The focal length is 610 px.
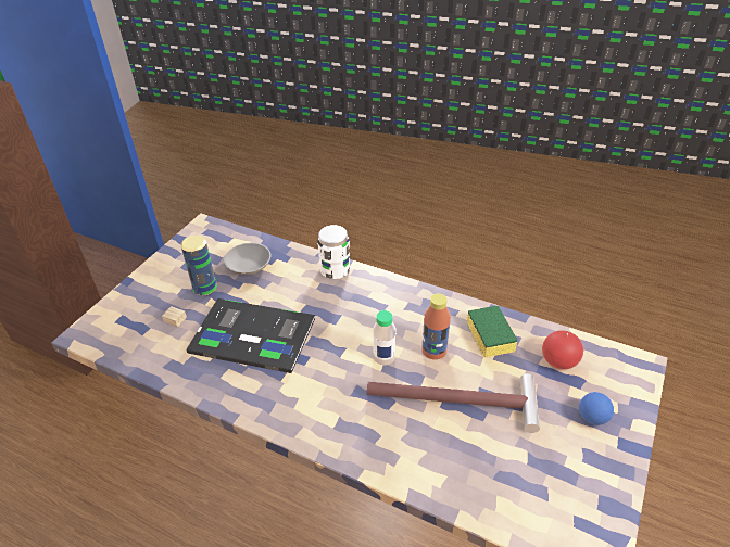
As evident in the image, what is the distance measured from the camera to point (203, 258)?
1.29 meters

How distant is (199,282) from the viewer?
1.32m

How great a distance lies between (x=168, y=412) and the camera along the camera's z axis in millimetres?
2226

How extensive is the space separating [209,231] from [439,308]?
2.236 feet

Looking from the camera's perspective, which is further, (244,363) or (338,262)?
(338,262)

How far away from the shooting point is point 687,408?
7.260 ft

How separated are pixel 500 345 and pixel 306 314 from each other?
1.309 ft

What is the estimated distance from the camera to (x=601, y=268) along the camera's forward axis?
2.78m

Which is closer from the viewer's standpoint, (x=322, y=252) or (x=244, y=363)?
(x=244, y=363)

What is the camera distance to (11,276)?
2.11 m

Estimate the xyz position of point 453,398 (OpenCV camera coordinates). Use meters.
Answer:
(0.159, 0.226, 1.110)

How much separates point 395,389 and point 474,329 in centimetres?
22.2

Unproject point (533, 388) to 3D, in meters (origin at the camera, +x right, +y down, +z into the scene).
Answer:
(0.306, 0.208, 1.119)

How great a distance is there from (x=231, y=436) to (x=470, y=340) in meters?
1.22

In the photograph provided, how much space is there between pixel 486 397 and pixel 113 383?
171.4 cm

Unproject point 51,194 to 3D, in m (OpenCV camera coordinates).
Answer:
(-1.018, -0.256, 1.972)

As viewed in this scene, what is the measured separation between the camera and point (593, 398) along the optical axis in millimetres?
1062

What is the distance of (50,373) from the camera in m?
2.37

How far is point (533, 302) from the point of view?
8.624 feet

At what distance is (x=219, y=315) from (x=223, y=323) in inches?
1.10
